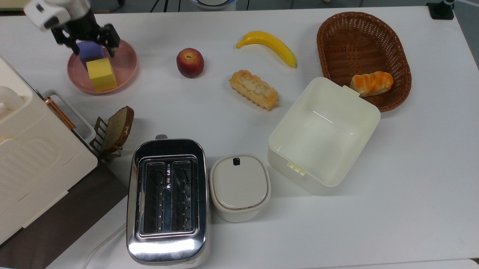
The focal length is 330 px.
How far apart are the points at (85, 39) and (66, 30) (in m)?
0.06
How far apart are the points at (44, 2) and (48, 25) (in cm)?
4.6
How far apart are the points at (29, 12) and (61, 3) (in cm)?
7.4
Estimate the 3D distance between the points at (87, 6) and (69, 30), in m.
0.08
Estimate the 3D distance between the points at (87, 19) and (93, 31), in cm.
5.1
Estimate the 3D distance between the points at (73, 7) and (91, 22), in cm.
7.3
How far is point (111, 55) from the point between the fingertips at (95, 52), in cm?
4.7
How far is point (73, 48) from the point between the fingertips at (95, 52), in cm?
5.2
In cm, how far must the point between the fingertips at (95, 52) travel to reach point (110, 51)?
5.5
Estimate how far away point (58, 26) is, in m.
0.79
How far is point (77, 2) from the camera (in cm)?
68.9
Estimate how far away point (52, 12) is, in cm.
67.8
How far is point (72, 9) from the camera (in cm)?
69.3
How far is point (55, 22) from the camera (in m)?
0.70
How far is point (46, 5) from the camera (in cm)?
68.0
